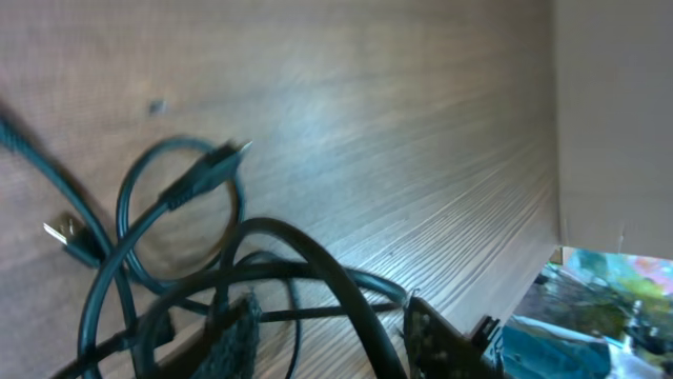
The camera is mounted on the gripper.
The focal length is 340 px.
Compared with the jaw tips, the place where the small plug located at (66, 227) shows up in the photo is higher.
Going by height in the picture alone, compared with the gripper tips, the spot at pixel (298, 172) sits higher.
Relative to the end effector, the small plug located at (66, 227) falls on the left.
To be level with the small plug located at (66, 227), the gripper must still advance 0.08 metres.
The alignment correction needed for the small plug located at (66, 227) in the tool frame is 0.14 metres left and 0.02 metres down.
